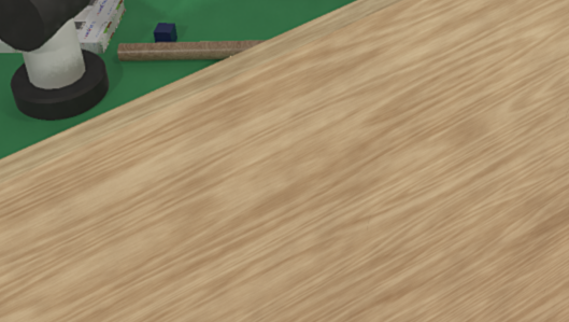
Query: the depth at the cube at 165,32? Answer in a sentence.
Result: Seen from the camera, the cube at 165,32 lies at a depth of 139.3 cm.
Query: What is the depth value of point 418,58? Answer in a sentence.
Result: Along the camera's viewing axis, point 418,58 is 67.7 cm out.
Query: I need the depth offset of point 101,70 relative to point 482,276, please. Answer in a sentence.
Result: The depth gap between point 482,276 and the farther point 101,70 is 44.1 cm.
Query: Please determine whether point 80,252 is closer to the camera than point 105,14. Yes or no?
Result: Yes.
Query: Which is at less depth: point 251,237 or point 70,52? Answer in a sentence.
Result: Out of point 251,237 and point 70,52, closest to the camera is point 251,237.
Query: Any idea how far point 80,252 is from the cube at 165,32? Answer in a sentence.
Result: The distance from point 80,252 to the cube at 165,32 is 84.6 cm.
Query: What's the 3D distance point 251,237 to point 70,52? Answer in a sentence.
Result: Point 251,237 and point 70,52 are 68.4 cm apart.
